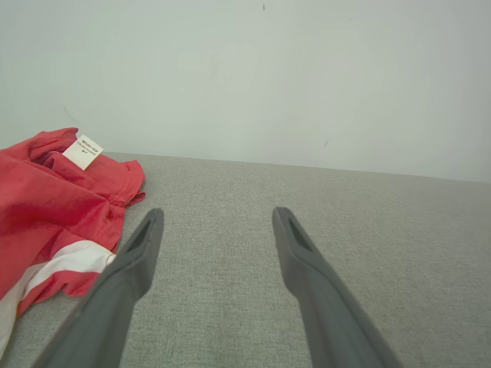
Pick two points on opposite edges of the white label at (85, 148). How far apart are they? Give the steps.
True span ≈ 3.2 cm
Endpoints: (73, 162), (93, 141)
Span in pixels = √((93 - 73)² + (162 - 141)²) = 29 px
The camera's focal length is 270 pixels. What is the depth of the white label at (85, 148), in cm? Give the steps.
Depth = focal length · true span / span in pixels = 270 · 3.2 / 29 = 29.8 cm
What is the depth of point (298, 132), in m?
0.624
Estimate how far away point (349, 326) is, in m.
0.064
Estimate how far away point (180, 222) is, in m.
0.299
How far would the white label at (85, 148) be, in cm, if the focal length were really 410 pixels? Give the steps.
Depth = focal length · true span / span in pixels = 410 · 3.2 / 29 = 45.2 cm
